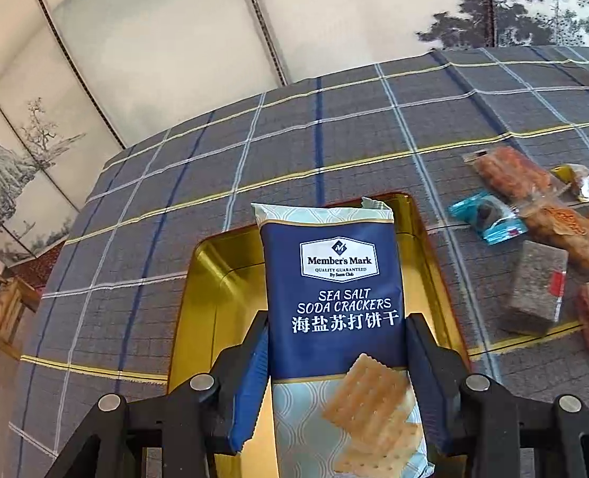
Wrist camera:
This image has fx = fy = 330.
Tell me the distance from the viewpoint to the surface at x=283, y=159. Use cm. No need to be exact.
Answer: 39
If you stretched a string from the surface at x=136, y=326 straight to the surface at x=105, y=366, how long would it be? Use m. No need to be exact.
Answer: 0.06
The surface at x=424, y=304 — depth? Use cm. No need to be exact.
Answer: 21
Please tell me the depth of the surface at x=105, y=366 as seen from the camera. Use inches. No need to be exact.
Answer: 11
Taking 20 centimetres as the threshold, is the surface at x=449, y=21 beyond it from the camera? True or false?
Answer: true
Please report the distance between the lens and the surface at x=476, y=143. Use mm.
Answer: 299
